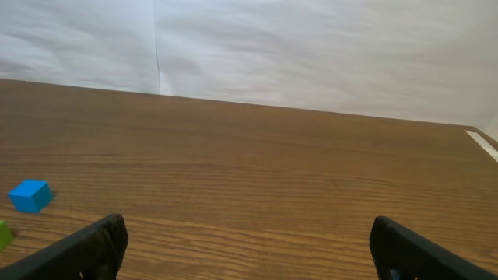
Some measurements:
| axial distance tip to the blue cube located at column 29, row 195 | 15 centimetres |
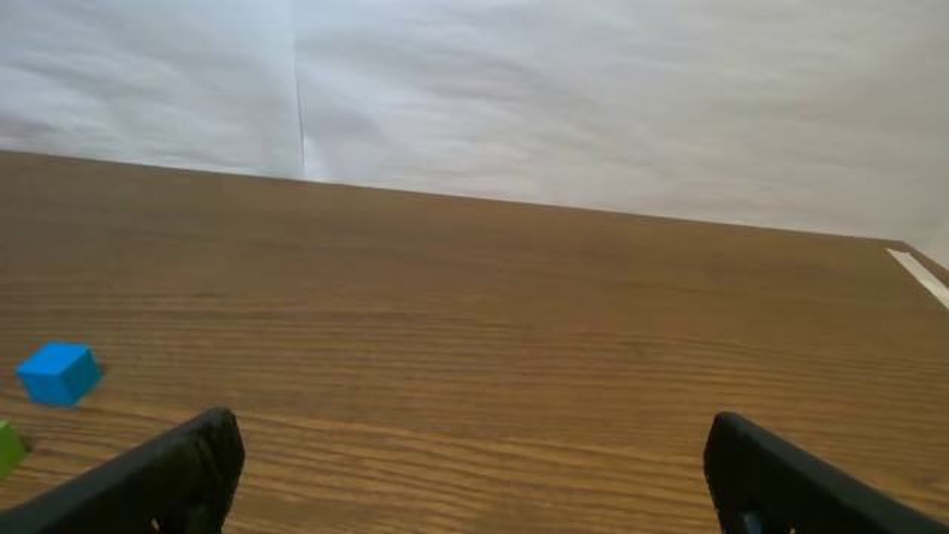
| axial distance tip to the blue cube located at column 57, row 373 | 15 centimetres |
